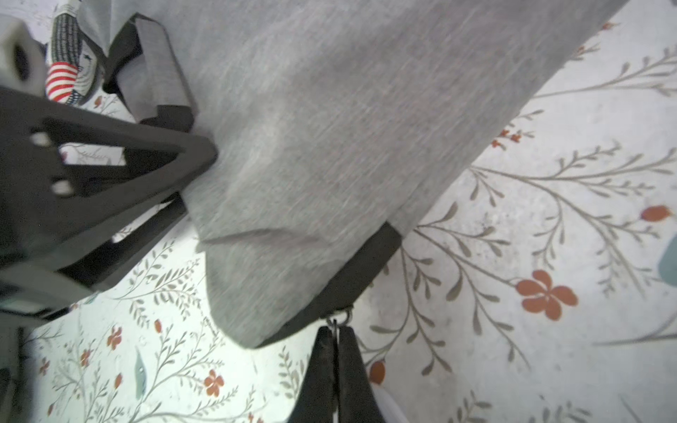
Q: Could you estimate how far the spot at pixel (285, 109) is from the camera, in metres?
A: 0.113 m
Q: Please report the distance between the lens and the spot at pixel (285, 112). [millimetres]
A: 113 mm
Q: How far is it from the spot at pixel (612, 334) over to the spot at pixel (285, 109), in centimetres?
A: 15.8 cm
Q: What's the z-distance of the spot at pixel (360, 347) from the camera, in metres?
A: 0.119 m
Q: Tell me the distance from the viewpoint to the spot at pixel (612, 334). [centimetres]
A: 8.9 cm
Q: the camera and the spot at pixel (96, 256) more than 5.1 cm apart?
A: Yes
